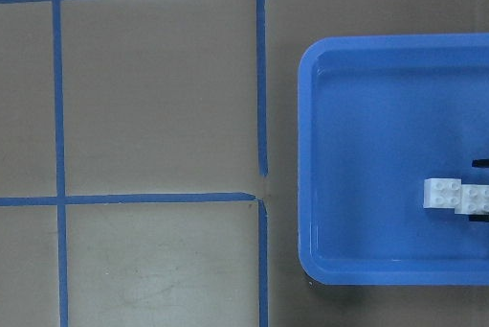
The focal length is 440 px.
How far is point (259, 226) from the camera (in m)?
0.519
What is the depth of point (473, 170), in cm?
50.0
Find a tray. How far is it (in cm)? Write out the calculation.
Position in the image: (399, 112)
Endpoints: (411, 35), (411, 284)
Span in pixels = 284 - 35 = 249 px
True span ~ 26.4 cm
Depth = focal length * true span / span in pixels = 440 * 26.4 / 249 = 46.7 cm
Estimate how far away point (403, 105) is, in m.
0.503
